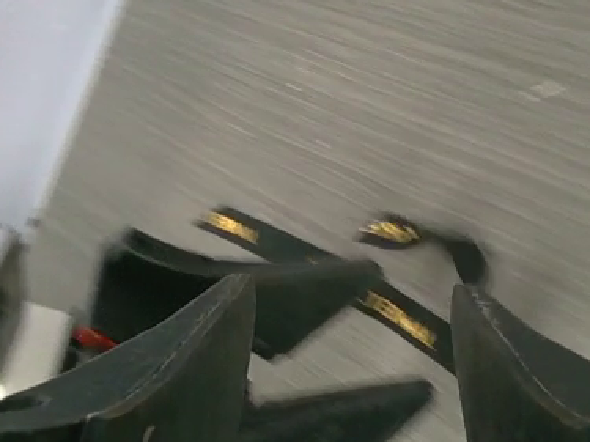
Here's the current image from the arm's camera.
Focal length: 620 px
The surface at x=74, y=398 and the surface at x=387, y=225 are 34.4 cm apart.
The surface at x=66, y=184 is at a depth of 62.8 cm.
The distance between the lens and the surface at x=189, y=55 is 54.6 cm.
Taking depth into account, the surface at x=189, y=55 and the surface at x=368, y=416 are 40.7 cm apart.
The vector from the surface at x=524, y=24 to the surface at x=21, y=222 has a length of 58.0 cm.
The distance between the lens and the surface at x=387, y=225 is 41.0 cm.
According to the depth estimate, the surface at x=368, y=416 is 22.0 cm from the camera.
